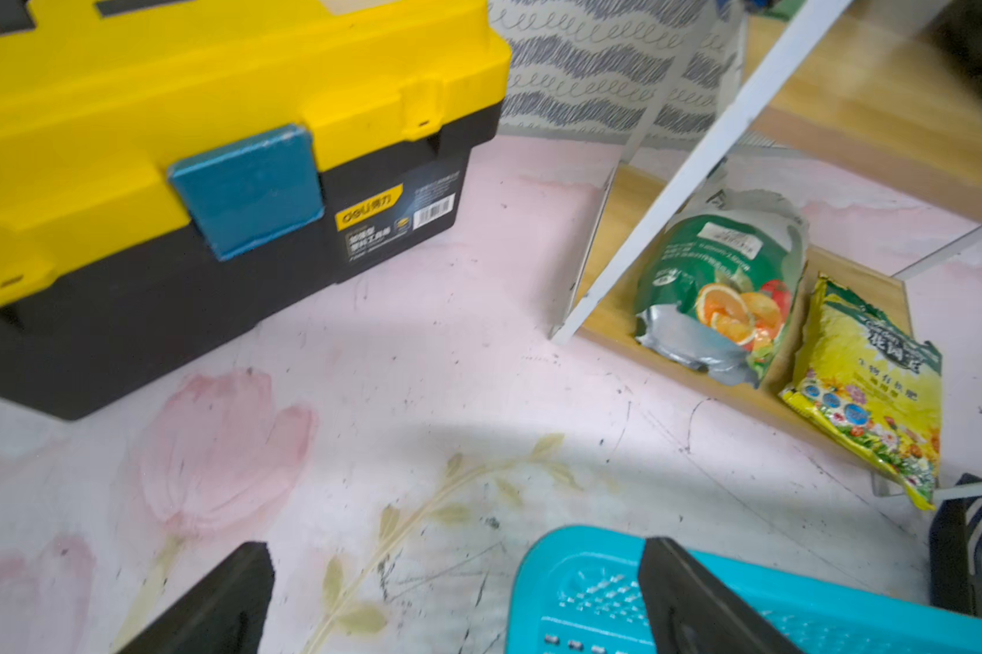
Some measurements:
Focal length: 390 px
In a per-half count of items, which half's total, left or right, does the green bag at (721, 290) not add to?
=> left
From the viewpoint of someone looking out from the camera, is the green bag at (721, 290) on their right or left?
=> right
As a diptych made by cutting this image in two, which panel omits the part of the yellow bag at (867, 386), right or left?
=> left
